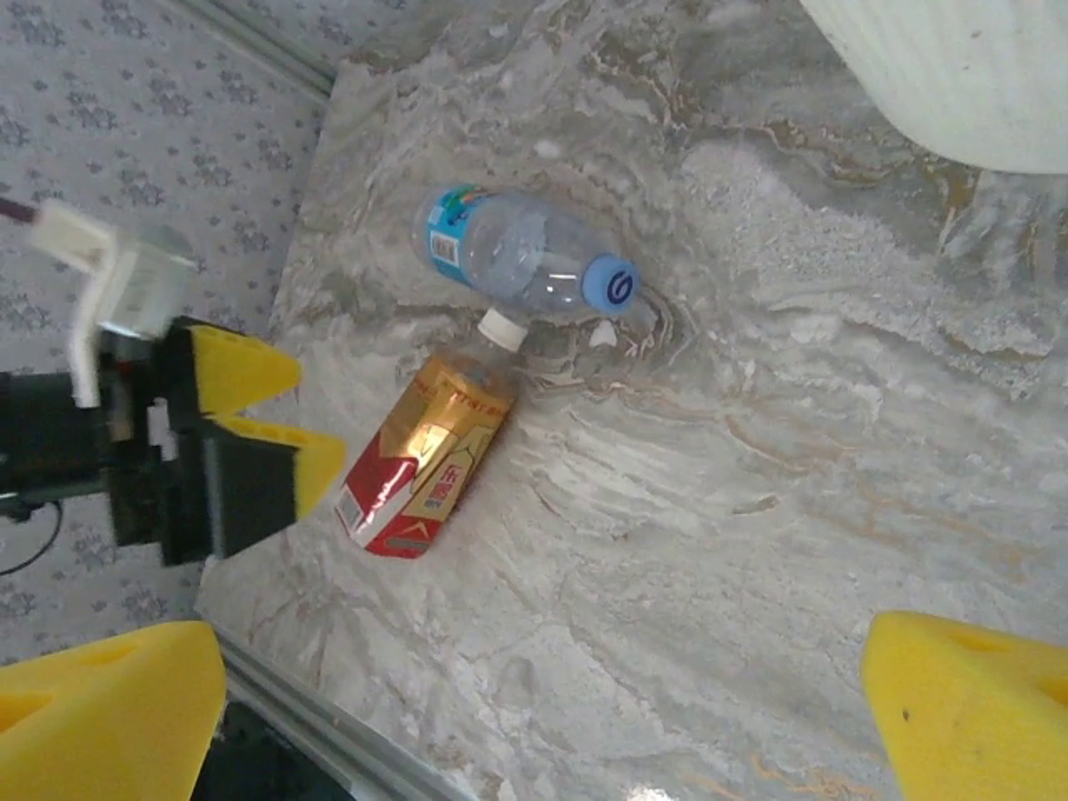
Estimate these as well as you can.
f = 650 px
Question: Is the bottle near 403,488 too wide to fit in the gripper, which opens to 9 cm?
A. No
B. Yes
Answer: A.

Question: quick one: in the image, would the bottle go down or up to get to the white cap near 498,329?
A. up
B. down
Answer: A.

